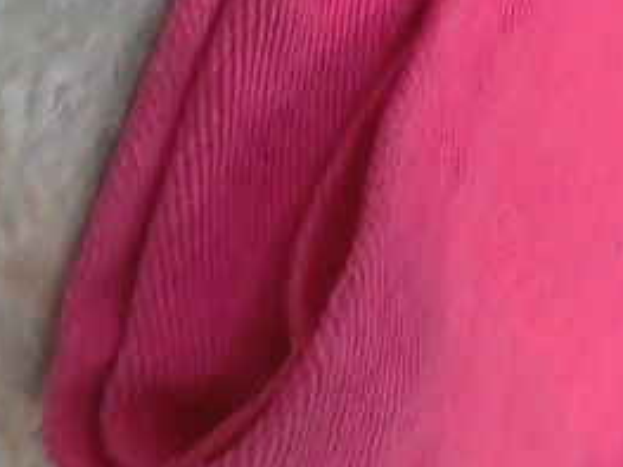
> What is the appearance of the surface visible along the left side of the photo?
It is a mottled surface in grey and beige tones.
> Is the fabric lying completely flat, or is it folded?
Folded
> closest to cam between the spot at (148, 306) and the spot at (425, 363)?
The spot at (148, 306)
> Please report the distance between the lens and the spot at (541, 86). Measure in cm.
Approximately 14.9 centimetres
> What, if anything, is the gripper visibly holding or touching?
Nothing; no gripper is visible
